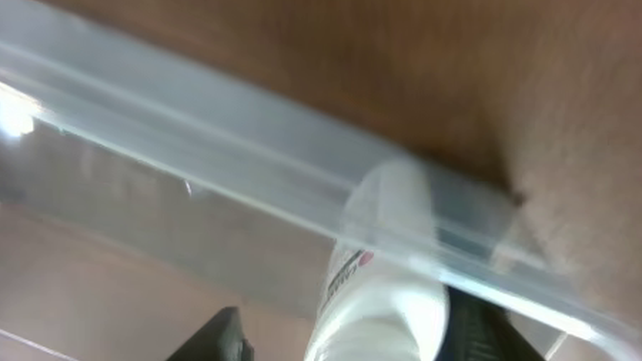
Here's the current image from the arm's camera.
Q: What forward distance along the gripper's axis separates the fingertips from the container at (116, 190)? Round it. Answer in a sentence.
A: The gripper's remaining advance to be level with the container at (116, 190) is 14 cm.
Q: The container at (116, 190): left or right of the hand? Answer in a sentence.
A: To bring the tool in line with the container at (116, 190), nudge it left.
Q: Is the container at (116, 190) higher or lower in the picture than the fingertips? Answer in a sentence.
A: The container at (116, 190) is higher in the picture.
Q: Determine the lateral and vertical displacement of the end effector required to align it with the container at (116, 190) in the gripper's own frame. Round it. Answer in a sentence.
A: The sideways and vertical offset from the gripper's axis to the container at (116, 190) is 11 cm left and 4 cm down.
